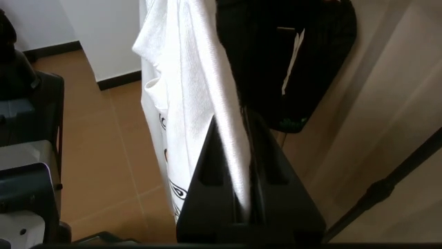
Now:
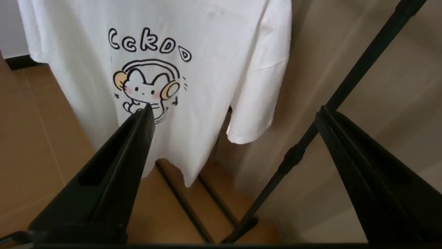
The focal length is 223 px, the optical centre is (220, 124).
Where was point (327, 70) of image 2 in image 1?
[414, 97]
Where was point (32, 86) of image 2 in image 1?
[114, 104]
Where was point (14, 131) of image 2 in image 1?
[100, 143]
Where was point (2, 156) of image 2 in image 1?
[91, 164]
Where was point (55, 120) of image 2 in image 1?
[131, 134]
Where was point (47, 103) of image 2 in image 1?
[126, 119]
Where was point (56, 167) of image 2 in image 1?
[130, 176]
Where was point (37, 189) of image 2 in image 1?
[116, 194]
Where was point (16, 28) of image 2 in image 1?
[107, 56]
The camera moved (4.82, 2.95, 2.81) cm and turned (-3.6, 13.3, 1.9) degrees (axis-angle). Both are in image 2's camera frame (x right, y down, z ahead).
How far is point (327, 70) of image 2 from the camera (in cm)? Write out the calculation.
Match in image 1: (414, 97)
Lens distortion: small
Corrected for the turn = (414, 97) rotated by (3.6, -13.3, -1.9) degrees = (337, 83)
Disparity in y = 83 − 70 = 13 px
Pixels from centre = 83 − 124 = -41 px
Depth = (focal length × move down − pixels from centre × move ahead) ÷ disparity = (223 × 2.95 − (-41) × 2.81) ÷ 13 = (657.85 − (-115.21)) ÷ 13 = 773.06 ÷ 13 = 59.5 cm
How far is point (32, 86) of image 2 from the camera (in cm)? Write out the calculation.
Match in image 1: (114, 104)
Lens distortion: too large to triangulate
Depth by eye ≈ 143.9 cm
